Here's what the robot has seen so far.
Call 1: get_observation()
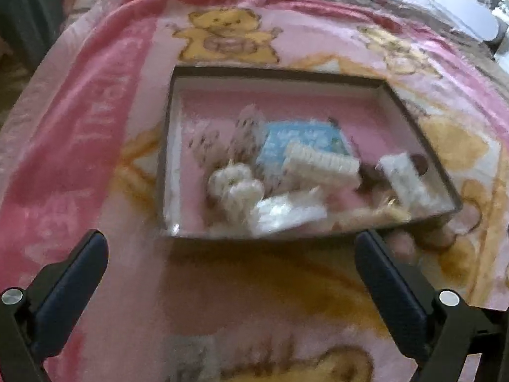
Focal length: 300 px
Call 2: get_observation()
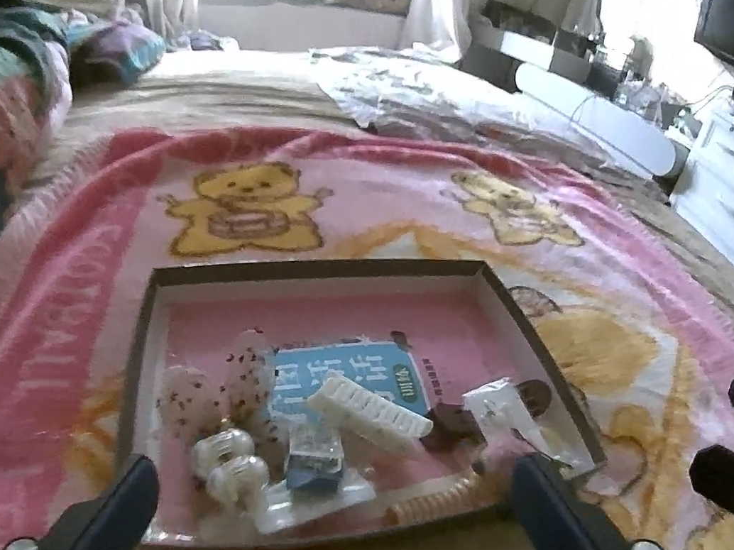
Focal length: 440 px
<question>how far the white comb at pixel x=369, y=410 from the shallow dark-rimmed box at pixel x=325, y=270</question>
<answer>15.5 cm</answer>
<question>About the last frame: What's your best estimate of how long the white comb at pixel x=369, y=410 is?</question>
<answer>6.8 cm</answer>
